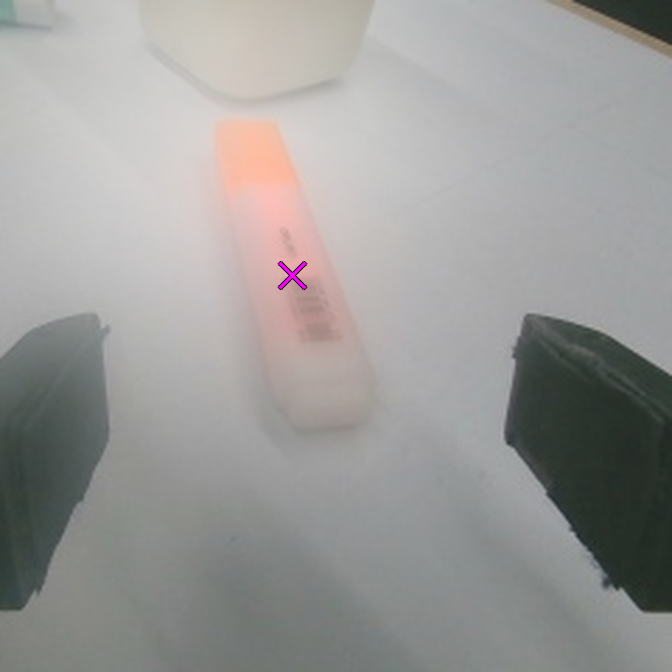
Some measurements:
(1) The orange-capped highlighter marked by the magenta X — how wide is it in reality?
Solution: About 2.4 cm.
